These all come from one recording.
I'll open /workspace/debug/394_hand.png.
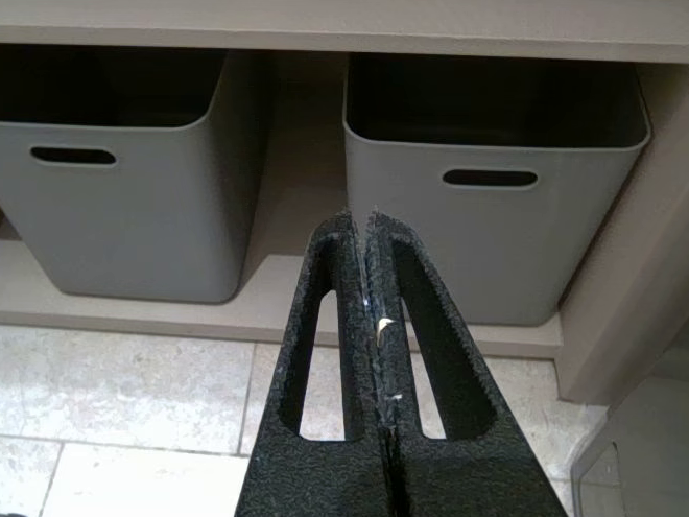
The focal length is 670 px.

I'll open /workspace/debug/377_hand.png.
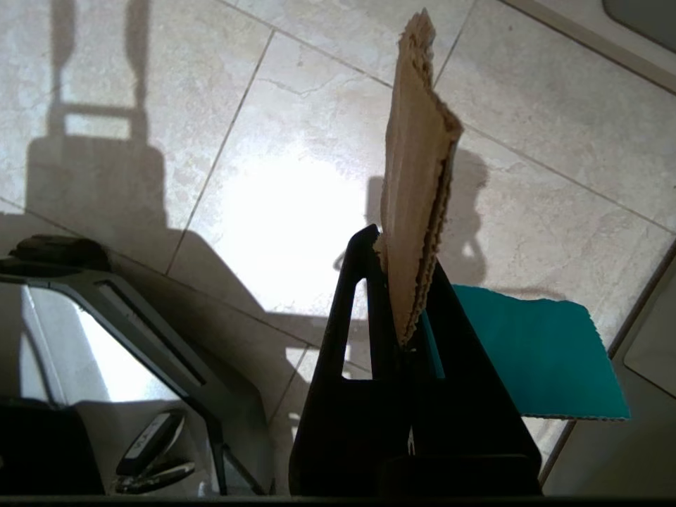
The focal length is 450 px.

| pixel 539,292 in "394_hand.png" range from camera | 0.726 metres. |
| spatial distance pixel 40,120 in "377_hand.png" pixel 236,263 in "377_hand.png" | 0.292 metres. |
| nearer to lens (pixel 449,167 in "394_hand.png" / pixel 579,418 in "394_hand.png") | Pixel 449,167 in "394_hand.png". |
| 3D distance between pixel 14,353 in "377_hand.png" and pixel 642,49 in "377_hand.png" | 0.662 metres. |
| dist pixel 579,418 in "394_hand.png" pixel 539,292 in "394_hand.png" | 0.165 metres. |
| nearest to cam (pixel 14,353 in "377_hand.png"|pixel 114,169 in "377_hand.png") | Pixel 14,353 in "377_hand.png". |
